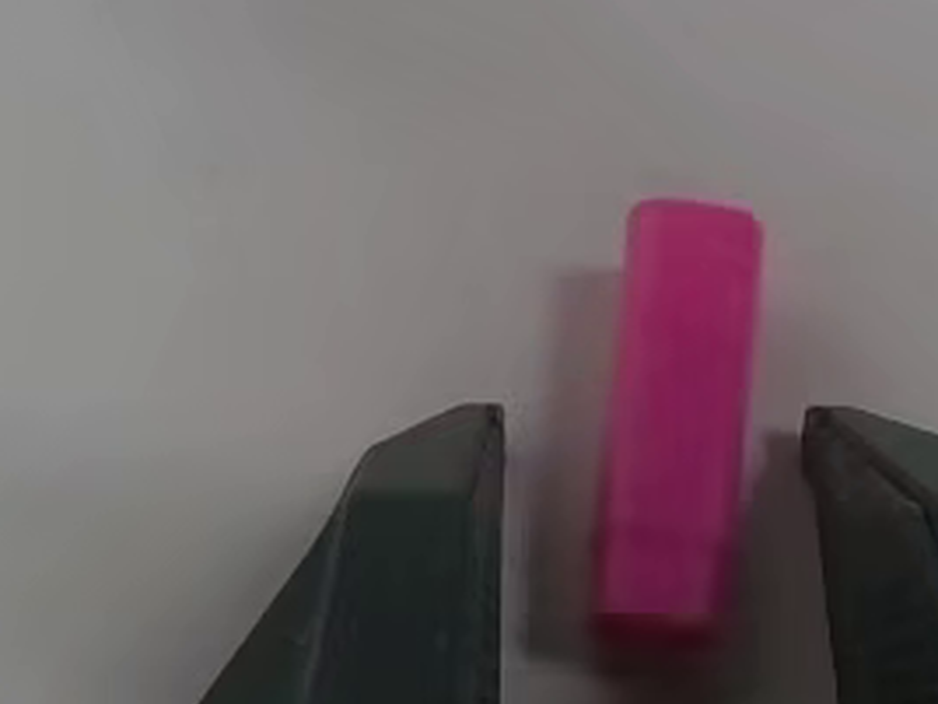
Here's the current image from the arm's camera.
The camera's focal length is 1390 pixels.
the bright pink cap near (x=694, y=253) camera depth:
9.7 cm
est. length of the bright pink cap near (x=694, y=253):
3.1 cm
